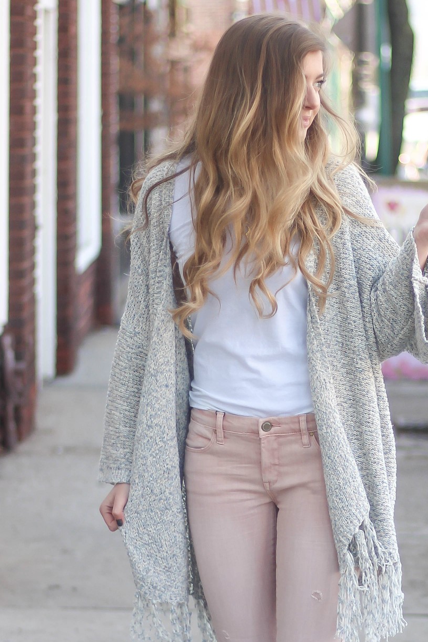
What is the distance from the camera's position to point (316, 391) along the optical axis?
342cm

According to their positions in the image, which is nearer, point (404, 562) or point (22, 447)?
point (404, 562)

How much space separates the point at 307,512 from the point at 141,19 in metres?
15.1

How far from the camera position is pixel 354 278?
3.48 m

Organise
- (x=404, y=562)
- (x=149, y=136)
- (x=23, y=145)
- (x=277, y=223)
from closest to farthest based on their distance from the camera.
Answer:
(x=277, y=223) → (x=404, y=562) → (x=23, y=145) → (x=149, y=136)

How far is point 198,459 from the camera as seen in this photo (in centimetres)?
352

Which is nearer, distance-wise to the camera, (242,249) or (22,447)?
(242,249)

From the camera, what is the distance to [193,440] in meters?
3.53

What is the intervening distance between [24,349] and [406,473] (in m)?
2.12

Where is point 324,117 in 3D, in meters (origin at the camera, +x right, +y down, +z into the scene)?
(0.22, -0.40, 3.56)

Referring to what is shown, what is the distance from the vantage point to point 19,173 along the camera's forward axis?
9.43 meters

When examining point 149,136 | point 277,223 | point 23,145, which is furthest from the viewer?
point 149,136

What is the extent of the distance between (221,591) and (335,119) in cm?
97

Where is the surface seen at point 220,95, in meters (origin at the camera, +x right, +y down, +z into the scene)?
(0.01, -0.43, 3.46)

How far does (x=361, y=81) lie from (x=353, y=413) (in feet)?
67.1

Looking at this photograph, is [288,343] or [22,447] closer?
[288,343]

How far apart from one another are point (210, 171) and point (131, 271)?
31 cm

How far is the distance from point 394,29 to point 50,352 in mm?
11961

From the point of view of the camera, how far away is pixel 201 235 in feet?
11.2

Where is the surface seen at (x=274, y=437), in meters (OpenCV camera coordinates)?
(0.12, 0.23, 3.44)

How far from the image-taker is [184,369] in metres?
3.54

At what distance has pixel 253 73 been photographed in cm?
343

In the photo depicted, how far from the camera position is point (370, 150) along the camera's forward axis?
3594 centimetres
